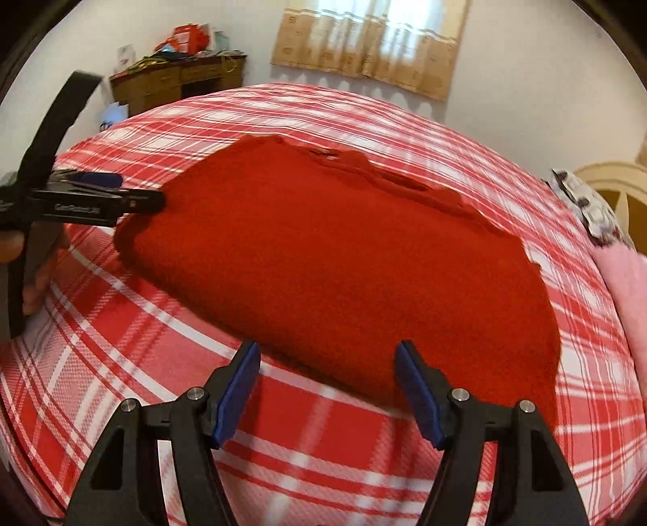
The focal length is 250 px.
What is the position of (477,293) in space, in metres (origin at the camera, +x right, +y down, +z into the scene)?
(0.112, 0.011, 0.159)

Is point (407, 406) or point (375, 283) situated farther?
point (375, 283)

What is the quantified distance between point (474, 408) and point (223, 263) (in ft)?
0.469

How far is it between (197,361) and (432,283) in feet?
0.504

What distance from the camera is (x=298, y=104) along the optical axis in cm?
57.2

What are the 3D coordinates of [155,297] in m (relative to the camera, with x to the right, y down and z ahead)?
(-0.115, 0.013, 0.140)

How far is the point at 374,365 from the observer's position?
119 mm

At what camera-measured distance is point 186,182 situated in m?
0.183

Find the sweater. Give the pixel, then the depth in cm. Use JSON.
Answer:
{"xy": [344, 263], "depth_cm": 15.4}

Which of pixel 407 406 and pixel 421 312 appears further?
pixel 421 312

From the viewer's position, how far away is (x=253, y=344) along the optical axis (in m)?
0.104

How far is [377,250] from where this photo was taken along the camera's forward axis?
0.543 ft

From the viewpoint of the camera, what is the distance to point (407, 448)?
0.106 m

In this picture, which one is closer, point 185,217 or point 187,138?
point 185,217

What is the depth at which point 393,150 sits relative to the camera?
40.2cm

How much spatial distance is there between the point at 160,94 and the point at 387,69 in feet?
5.507

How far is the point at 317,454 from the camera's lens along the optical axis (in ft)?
0.325

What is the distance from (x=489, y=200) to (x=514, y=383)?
1.158 ft
